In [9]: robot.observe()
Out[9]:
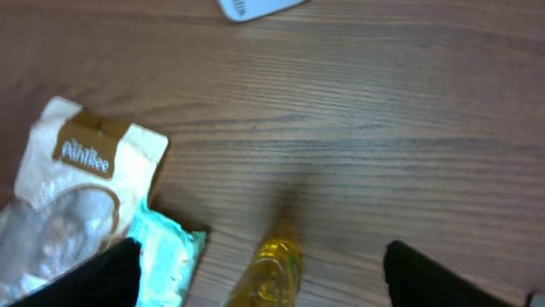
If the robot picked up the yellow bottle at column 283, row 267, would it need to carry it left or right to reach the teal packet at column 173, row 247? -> left
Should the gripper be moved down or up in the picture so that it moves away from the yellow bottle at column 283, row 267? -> up
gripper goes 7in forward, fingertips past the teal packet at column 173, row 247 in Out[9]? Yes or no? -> yes
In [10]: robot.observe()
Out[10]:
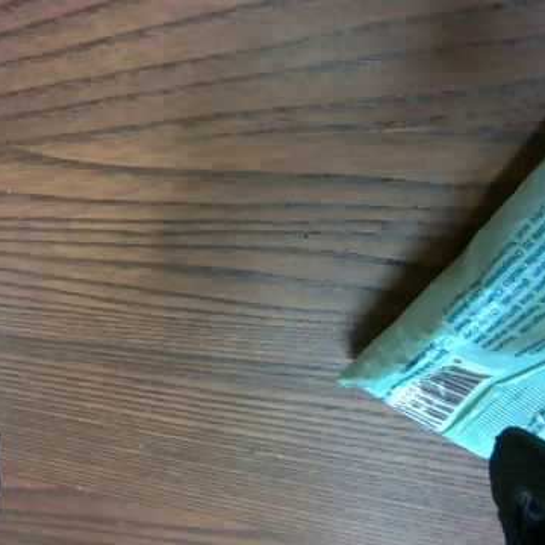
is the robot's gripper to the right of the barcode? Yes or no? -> no
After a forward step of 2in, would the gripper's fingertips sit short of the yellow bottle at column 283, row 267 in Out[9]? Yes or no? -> yes
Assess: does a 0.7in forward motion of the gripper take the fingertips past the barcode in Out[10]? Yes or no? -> no
